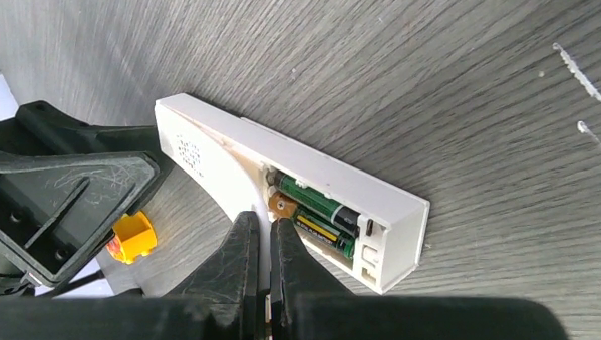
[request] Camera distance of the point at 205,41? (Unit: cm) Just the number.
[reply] 21.0
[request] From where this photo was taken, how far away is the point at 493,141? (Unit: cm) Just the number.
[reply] 12.3
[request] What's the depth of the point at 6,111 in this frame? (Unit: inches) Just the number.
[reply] 29.5
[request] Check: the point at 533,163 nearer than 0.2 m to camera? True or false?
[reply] true
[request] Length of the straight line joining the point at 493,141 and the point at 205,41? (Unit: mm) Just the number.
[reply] 143
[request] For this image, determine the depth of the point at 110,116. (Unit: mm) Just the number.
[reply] 357
